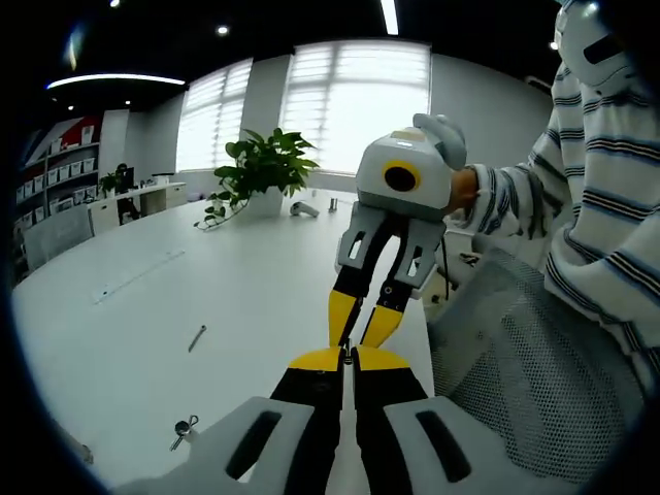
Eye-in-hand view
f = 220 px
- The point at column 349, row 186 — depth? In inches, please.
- 92.7 inches from the camera.
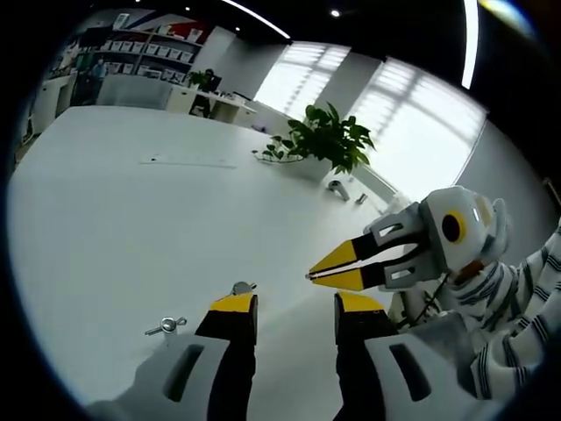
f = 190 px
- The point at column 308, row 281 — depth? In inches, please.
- 12.5 inches from the camera.
